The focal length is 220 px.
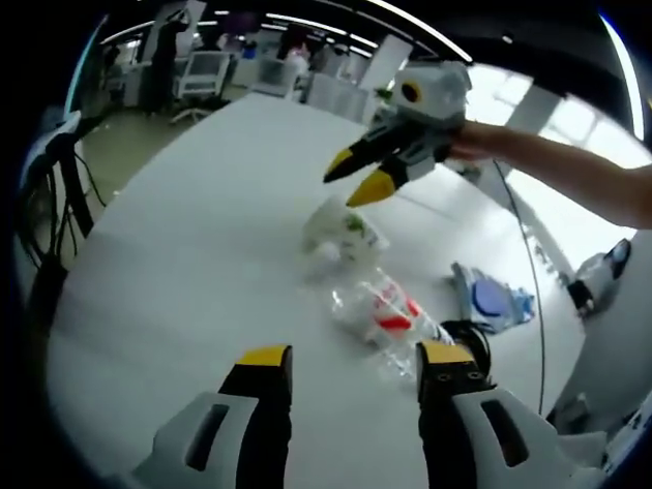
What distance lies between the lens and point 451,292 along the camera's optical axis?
30.6 cm

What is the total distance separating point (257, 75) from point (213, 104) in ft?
2.532

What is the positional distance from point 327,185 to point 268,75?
2.258 m

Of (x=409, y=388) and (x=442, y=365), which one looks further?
(x=409, y=388)

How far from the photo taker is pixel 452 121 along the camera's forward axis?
18.9cm

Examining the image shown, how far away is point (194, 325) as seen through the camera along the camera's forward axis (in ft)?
0.510

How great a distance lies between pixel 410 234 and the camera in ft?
1.226

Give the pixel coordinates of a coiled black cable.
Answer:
(473, 335)

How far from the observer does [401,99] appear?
0.649 feet

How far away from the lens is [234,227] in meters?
0.244

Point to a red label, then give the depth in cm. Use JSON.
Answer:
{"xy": [384, 313], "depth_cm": 17.1}

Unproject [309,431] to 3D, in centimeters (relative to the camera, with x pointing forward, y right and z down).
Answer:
(12.7, -1.7, 14.7)

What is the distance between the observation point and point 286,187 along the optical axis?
13.21 inches

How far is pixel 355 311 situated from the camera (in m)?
0.188

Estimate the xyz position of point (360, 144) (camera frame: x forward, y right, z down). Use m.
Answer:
(0.241, 0.039, -0.120)

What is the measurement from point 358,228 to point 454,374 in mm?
179

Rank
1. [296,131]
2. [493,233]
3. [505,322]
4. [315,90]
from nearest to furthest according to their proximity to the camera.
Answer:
[505,322] < [296,131] < [493,233] < [315,90]

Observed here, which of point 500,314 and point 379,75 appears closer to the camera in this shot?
point 500,314

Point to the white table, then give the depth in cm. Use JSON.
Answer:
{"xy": [193, 237], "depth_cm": 21.3}

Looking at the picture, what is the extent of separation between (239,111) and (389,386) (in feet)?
2.362
